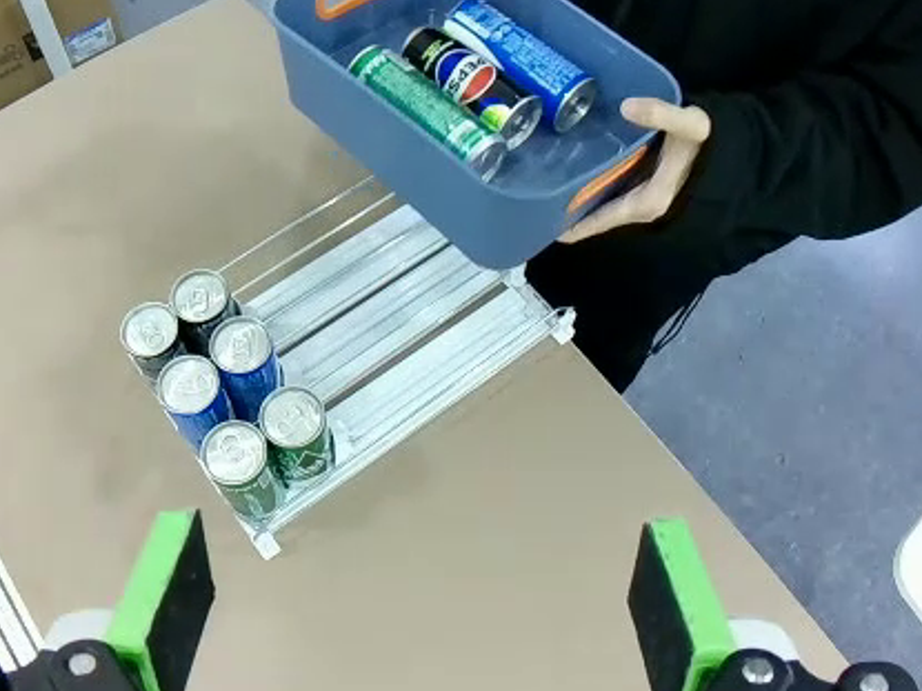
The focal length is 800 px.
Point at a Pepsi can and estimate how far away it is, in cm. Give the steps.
Pixel: (194, 398)
Opposite edges: (164, 368), (219, 423)
Size in the image = √((219 − 164)² + (423 − 368)²) = 78 px
Real size ≈ 6.4 cm
Distance from the camera = focal length × real size ÷ size in the image = 800 × 6.4 ÷ 78 = 65.6 cm
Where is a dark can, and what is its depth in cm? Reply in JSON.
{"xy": [465, 76], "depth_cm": 58.6}
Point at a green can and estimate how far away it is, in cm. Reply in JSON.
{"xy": [416, 94], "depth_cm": 58.8}
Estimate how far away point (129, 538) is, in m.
0.708
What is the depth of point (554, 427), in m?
0.764
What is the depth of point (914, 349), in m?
1.836
